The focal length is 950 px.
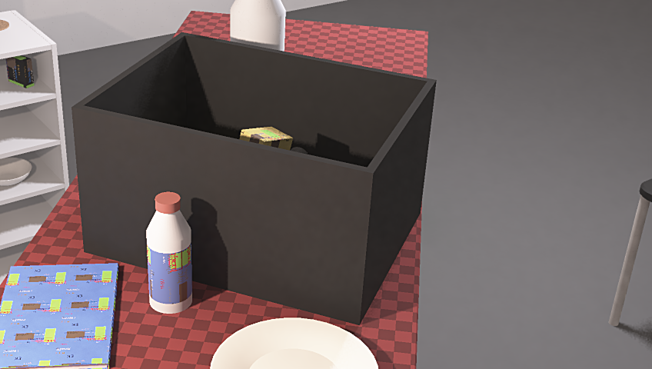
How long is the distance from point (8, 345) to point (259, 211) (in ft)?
1.098

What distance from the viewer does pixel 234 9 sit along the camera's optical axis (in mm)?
1494

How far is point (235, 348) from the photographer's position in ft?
3.694

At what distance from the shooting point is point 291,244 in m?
1.178

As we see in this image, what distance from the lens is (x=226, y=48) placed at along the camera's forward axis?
55.95 inches

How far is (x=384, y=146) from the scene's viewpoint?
1.152m

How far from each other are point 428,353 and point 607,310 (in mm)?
603

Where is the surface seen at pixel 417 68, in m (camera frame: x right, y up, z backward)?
(0.188, 0.237, -1.946)

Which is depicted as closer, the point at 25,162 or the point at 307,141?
the point at 307,141

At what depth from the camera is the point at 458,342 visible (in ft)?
8.725

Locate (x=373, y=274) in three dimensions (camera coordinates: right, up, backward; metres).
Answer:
(0.060, -0.114, -1.212)

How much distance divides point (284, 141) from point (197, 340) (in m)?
0.308

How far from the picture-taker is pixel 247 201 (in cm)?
117.1

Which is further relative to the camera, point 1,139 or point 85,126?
point 1,139

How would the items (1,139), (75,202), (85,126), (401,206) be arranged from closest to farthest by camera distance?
(85,126), (401,206), (75,202), (1,139)

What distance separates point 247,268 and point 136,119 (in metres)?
0.236

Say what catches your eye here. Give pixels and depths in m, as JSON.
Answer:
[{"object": "bottle", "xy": [169, 257], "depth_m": 1.157}, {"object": "book", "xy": [58, 317], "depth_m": 1.167}]

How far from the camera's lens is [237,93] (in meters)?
1.450
